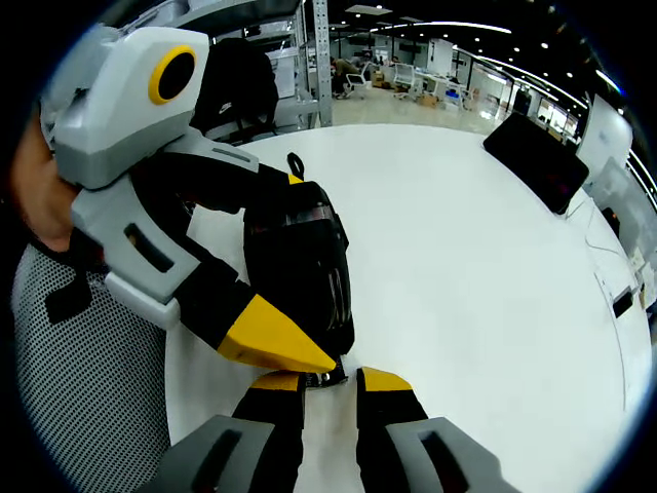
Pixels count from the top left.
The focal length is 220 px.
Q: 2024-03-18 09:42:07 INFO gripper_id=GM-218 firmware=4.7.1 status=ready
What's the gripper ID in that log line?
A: It's GM-218
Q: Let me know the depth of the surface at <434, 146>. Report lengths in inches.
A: 13
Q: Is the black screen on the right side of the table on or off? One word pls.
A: Off
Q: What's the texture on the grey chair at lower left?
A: It has a fine mesh texture.
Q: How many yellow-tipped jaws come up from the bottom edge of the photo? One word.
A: Two
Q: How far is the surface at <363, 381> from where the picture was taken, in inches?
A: 3
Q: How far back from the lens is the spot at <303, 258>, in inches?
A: 4
